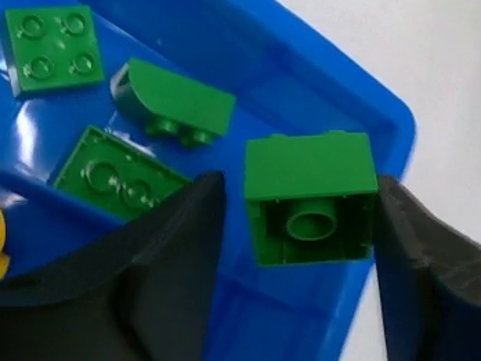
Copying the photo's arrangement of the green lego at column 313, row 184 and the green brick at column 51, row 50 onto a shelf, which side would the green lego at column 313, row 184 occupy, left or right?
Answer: right
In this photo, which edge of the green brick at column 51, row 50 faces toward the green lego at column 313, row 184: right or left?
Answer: right
